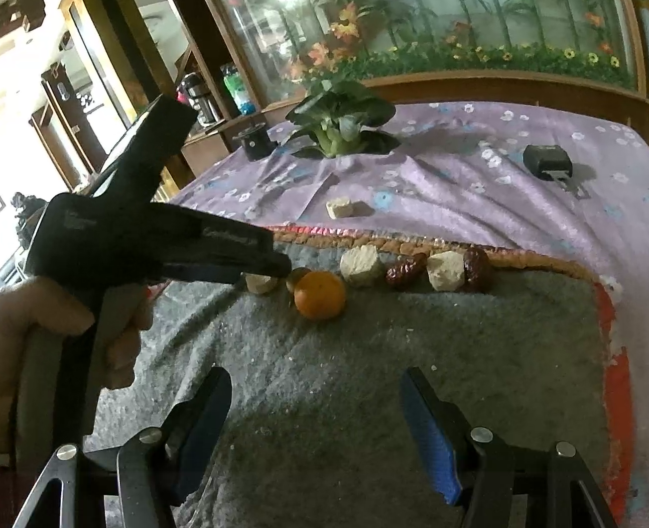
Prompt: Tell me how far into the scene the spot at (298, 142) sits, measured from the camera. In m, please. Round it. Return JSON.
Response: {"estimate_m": 0.57}

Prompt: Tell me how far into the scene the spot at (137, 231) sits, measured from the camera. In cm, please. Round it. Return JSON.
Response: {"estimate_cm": 11}

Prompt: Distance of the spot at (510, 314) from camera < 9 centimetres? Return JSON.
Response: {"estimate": false}

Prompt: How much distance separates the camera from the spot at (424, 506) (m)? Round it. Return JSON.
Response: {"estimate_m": 0.10}

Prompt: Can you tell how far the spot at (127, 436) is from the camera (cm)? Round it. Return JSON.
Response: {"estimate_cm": 16}

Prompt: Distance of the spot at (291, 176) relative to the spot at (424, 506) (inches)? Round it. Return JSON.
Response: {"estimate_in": 16}

